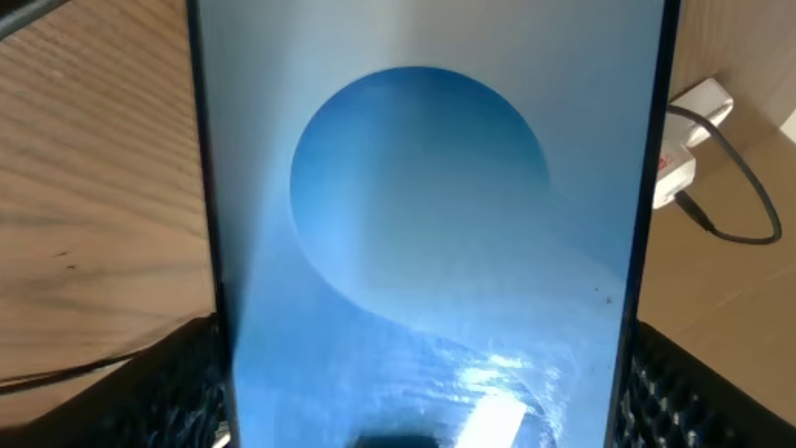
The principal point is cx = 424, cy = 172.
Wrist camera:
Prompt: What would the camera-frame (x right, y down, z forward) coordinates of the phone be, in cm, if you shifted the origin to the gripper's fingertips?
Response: 0.2, -5.4, -2.4

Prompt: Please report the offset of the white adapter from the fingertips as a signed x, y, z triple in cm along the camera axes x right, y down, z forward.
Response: 22.6, -9.0, 30.2

